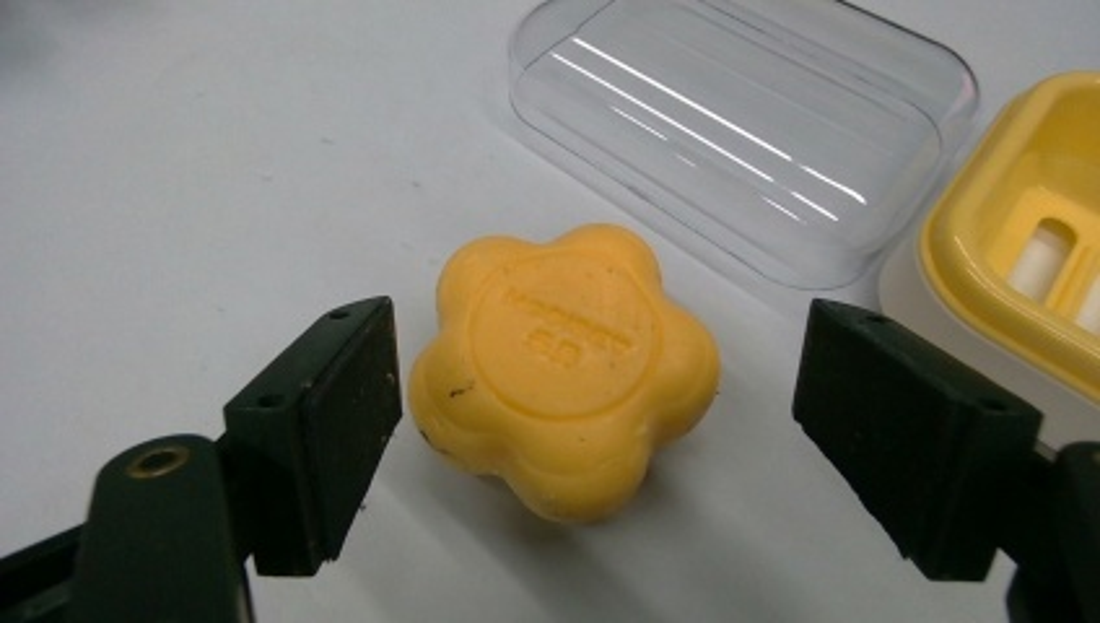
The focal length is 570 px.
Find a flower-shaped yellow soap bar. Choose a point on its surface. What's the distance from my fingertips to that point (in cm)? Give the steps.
Where the fingertips would meet: at (593, 344), depth ~ 11.2 cm
Flower-shaped yellow soap bar: at (564, 362), depth ~ 10.9 cm
Ahead = object depth - fingertip depth = 10.9 - 11.2 = -0.3 cm
Right of the fingertips ~ -0.6 cm
Down from the fingertips ~ 0.3 cm
Total distance = sqrt(ahead**2 + right**2 + down**2) = sqrt((-0.3)**2 + (-0.6)**2 + 0.3**2) = 0.7 cm
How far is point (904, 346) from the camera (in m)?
0.08
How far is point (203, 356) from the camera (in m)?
0.15
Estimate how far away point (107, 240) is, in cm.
16.6
